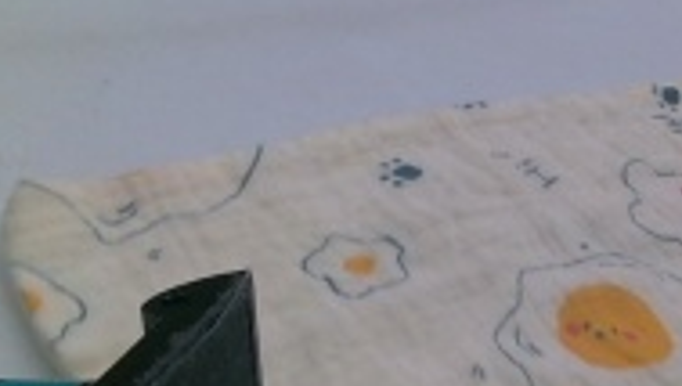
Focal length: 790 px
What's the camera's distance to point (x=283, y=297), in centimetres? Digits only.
21.4
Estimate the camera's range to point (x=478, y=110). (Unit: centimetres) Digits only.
30.8
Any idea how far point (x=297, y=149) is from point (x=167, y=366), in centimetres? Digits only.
19.5
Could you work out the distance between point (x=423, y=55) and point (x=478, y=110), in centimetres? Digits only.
4.3
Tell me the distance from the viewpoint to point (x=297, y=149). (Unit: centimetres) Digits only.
26.9
